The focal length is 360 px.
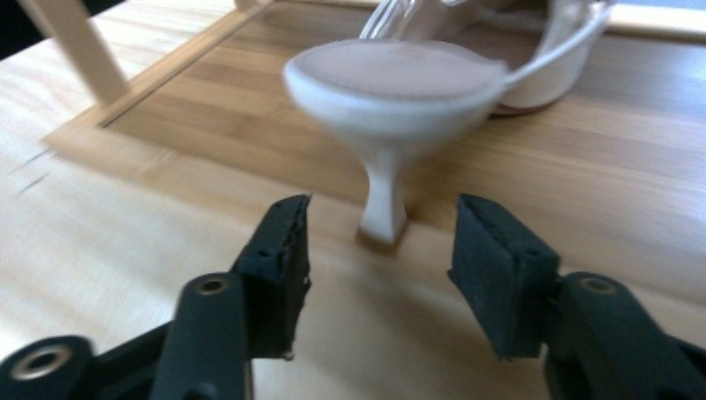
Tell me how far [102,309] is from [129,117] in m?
0.12

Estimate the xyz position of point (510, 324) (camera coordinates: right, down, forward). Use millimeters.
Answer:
(32, 25, 74)

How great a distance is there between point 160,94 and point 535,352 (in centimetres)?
23.6

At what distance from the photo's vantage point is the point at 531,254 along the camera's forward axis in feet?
0.23

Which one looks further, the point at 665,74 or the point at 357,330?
the point at 665,74

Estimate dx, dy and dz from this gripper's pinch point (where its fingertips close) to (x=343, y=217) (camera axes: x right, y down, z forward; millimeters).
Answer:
(-12, 0, 29)

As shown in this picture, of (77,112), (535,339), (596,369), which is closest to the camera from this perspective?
(596,369)

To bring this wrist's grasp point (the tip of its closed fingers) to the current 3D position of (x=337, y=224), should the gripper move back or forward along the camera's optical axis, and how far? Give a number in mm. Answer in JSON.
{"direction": "forward", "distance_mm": 27}

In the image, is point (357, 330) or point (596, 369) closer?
point (596, 369)

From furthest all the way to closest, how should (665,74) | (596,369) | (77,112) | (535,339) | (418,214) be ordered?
(77,112) → (665,74) → (418,214) → (535,339) → (596,369)

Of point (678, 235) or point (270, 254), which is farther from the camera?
point (678, 235)

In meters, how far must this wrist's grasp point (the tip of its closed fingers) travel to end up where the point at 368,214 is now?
0.01

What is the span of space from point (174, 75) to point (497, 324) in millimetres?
240

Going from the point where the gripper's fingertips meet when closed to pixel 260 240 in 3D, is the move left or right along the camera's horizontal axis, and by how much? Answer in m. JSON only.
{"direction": "left", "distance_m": 0.029}

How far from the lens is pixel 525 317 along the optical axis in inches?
2.85

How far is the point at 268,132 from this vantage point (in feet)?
0.62

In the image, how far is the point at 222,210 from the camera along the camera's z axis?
0.518 feet

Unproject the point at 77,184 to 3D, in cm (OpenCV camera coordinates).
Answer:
(-13.9, -0.8, 18.2)

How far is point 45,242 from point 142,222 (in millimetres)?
42

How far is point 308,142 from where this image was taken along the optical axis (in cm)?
18.1

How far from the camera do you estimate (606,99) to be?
0.18m

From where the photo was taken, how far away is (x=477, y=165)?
0.16m

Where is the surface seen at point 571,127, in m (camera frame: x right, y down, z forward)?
(0.105, -0.034, 0.172)

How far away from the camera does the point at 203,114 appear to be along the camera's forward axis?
0.671 feet

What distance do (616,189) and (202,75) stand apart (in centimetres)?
23.5

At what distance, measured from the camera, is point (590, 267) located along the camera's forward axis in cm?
12.4

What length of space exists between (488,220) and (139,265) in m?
0.13
